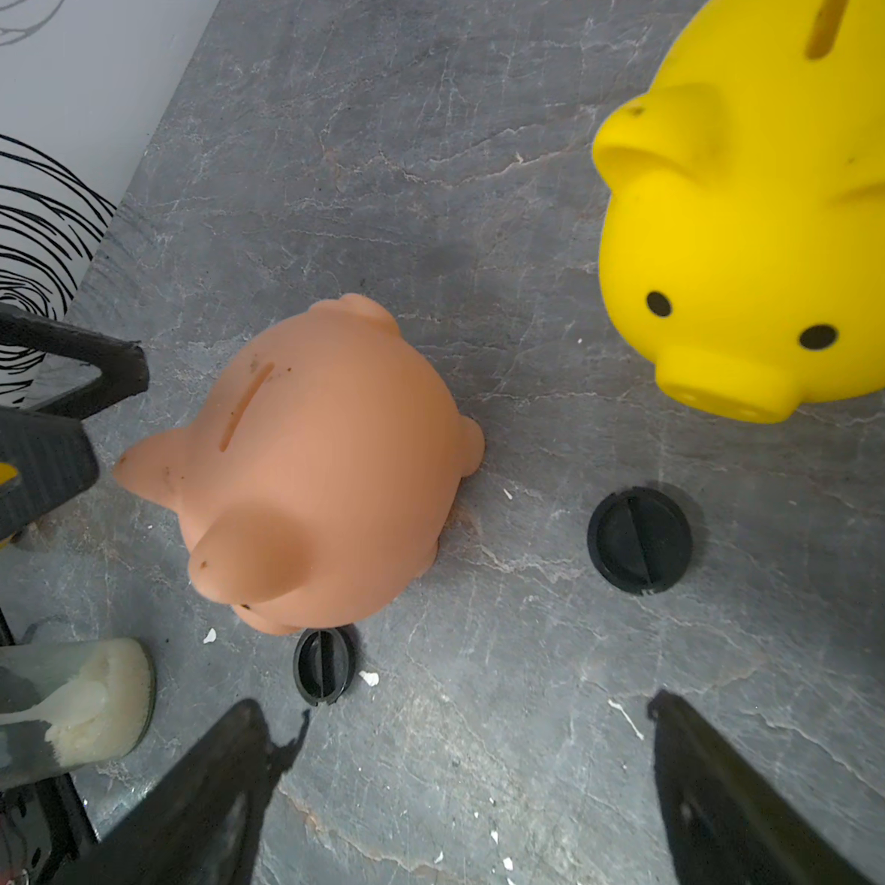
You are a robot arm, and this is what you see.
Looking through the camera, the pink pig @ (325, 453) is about 160mm away.
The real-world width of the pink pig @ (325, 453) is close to 100mm.
